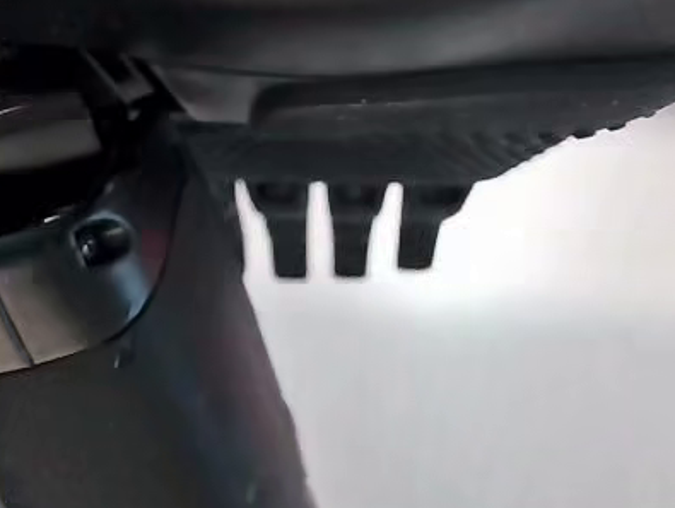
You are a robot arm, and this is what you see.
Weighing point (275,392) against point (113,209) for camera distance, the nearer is point (113,209).
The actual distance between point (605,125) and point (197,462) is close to 70 millimeters.
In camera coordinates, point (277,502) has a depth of 85 millimeters.
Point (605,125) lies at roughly 68 millimeters from the camera.
